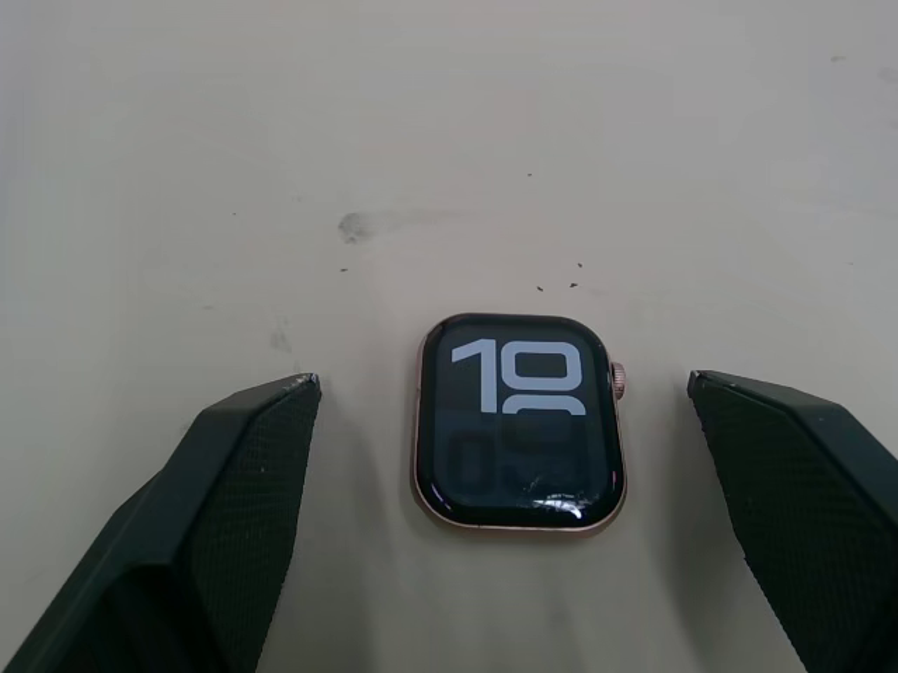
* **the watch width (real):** 4 centimetres.
